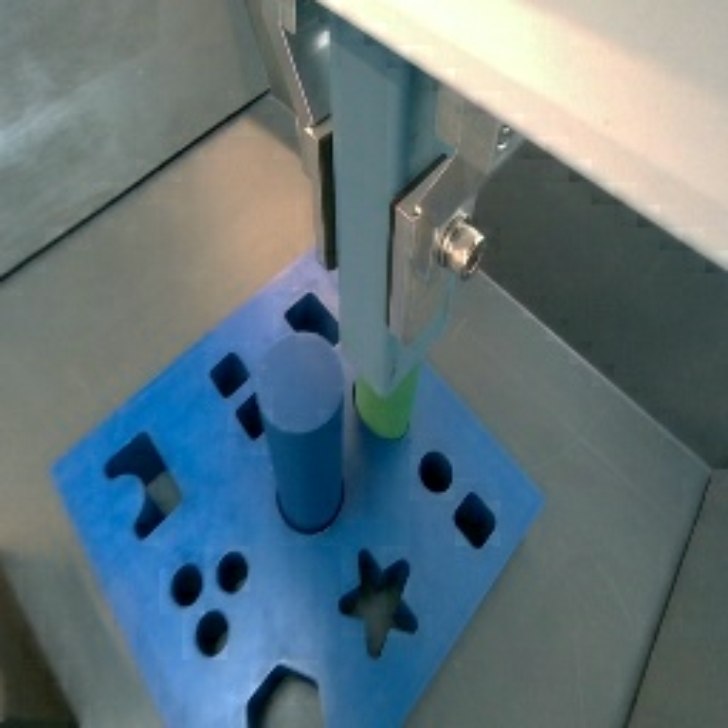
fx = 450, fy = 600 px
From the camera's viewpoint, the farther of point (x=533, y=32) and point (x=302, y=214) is point (x=302, y=214).
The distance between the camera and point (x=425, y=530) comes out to 277 millimetres.
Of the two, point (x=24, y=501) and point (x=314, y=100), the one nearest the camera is point (x=314, y=100).
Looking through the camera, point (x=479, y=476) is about 292 millimetres away.
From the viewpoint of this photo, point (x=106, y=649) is 286 millimetres away.
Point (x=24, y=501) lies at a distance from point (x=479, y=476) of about 328 millimetres.
